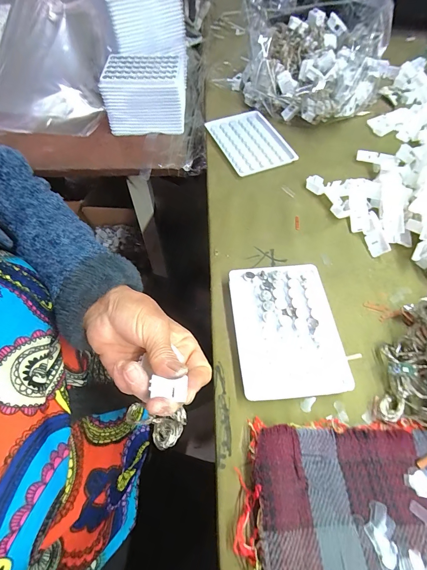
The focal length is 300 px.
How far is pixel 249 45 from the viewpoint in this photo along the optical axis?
0.435m

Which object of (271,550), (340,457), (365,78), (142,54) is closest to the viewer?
(271,550)

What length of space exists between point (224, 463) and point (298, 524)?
6.4 centimetres

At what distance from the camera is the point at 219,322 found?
30.0cm

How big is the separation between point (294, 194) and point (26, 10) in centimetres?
73.7

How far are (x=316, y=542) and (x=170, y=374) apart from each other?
150 millimetres

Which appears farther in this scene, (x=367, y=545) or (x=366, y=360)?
(x=366, y=360)

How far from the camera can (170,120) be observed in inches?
20.32

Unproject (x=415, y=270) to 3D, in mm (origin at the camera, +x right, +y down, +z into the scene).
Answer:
(227, -17, 335)

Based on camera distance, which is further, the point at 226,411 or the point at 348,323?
the point at 348,323

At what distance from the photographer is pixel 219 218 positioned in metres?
0.372

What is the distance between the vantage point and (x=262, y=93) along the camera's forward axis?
1.459ft

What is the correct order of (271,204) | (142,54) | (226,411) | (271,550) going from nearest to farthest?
(271,550), (226,411), (271,204), (142,54)

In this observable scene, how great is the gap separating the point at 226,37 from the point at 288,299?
0.658 m

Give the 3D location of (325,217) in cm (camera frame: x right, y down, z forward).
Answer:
(14.0, -8.4, 37.1)

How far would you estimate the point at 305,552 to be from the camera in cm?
20.1

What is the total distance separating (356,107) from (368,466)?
0.481 metres

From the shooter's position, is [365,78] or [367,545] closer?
[367,545]

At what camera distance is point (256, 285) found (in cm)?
31.1

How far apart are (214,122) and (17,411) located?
1.446 feet

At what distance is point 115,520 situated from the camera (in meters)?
0.335

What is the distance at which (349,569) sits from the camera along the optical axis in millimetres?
196

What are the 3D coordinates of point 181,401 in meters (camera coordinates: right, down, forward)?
(-0.024, 0.088, 0.224)
